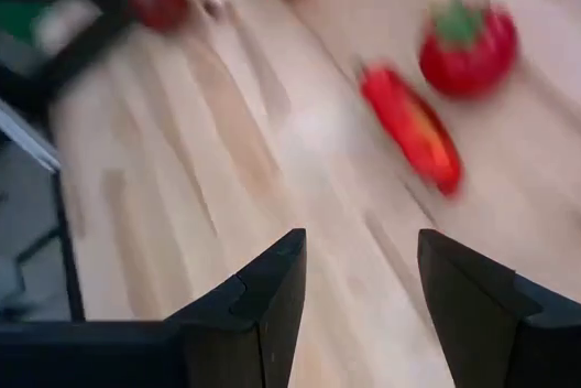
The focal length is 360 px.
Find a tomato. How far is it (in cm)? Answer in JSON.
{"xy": [469, 46], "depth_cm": 23.1}
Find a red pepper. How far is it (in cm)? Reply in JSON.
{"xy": [408, 118], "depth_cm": 26.6}
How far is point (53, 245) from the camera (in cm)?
43.3
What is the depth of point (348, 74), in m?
0.339
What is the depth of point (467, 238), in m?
0.260
